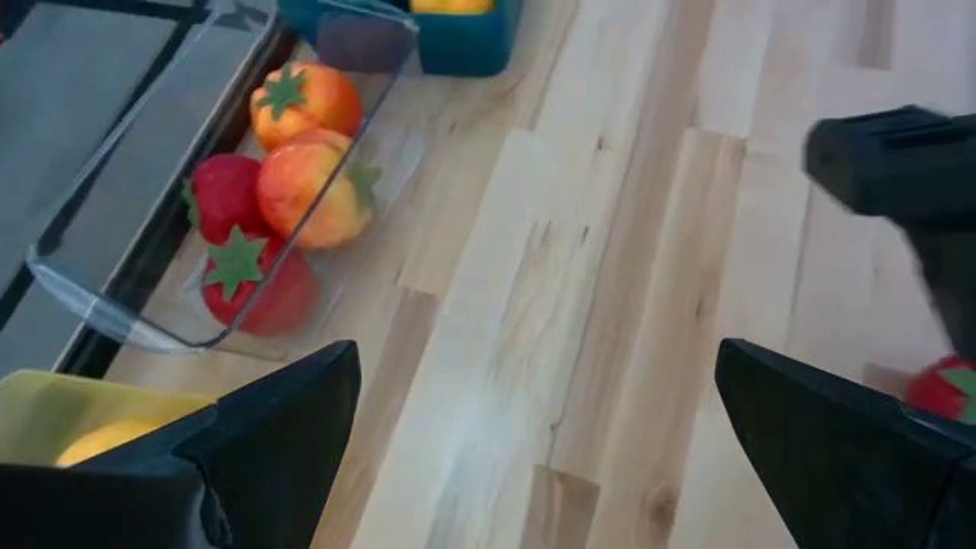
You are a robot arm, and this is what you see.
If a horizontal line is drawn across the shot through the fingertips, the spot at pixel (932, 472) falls below it.
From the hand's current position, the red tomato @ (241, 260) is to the left.
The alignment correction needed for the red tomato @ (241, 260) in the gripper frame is 16.4 cm to the left and 3.6 cm down.
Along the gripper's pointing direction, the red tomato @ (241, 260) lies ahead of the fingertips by 19.0 cm.
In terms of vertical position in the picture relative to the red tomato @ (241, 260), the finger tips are further down.
